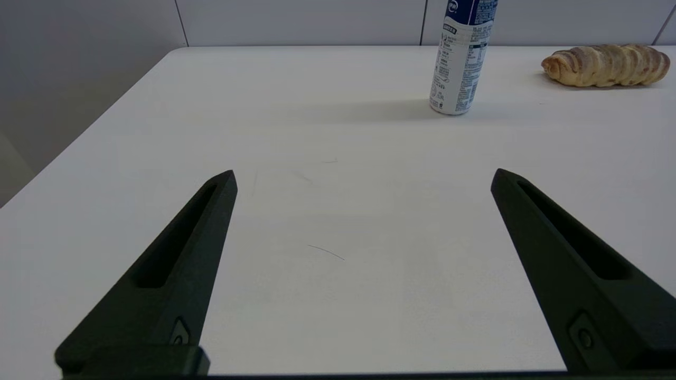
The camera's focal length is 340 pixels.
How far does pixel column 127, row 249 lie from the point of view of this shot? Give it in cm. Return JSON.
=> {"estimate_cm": 24.9}
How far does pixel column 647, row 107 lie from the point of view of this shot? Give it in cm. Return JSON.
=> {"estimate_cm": 41.3}
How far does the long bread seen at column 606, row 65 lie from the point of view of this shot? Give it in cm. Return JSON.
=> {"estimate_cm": 43.5}
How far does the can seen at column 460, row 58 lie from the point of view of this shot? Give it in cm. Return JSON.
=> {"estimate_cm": 35.2}
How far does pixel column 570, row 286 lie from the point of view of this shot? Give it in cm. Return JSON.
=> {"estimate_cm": 8.0}
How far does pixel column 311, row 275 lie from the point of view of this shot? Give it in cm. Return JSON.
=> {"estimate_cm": 23.1}
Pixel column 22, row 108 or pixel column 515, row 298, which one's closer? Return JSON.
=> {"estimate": "pixel column 515, row 298"}
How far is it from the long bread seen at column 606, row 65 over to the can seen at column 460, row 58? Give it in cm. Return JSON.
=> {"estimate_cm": 23.5}
